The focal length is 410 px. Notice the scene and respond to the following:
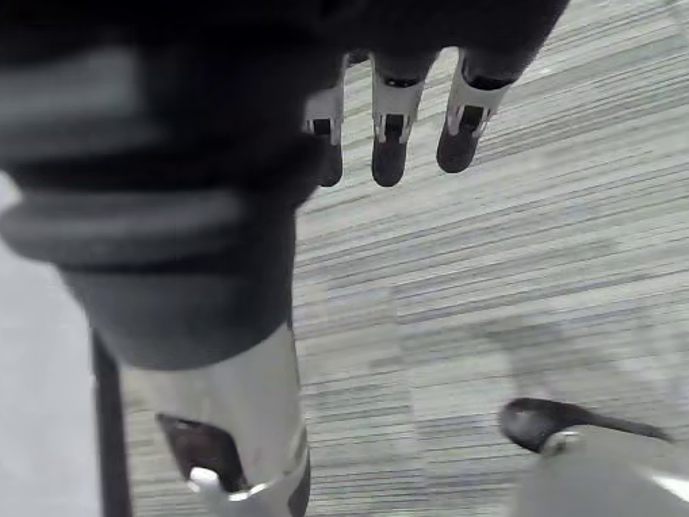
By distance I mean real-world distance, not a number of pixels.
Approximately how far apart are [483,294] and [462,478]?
247 millimetres

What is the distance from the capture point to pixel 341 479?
57.4 cm

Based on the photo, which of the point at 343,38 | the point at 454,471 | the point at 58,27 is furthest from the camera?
the point at 454,471

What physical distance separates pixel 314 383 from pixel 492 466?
0.27 meters

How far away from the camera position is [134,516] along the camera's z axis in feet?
1.97

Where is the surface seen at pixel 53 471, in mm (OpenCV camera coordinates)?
(-382, 280, 514)

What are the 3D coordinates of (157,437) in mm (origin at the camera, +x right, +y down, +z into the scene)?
(-309, 297, 656)

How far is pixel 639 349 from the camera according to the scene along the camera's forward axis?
1.628 feet

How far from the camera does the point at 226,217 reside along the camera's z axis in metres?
0.06

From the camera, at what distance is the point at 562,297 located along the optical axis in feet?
1.77

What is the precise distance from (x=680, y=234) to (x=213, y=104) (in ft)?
2.08

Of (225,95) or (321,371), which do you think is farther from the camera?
(321,371)

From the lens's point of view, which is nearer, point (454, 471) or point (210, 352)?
point (210, 352)

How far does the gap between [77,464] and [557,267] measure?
710 mm

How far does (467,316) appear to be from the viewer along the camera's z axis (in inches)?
22.52

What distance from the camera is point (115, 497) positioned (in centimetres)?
58.3

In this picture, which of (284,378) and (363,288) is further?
(363,288)

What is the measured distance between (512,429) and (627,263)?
0.842 feet

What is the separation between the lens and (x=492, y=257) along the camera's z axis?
0.58 meters

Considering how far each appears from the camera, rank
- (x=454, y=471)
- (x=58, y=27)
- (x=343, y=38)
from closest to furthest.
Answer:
(x=58, y=27), (x=343, y=38), (x=454, y=471)

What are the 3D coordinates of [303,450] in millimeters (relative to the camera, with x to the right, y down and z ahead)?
(-9, 44, 91)

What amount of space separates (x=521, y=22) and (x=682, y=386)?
0.57 metres

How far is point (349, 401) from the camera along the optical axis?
0.60 metres
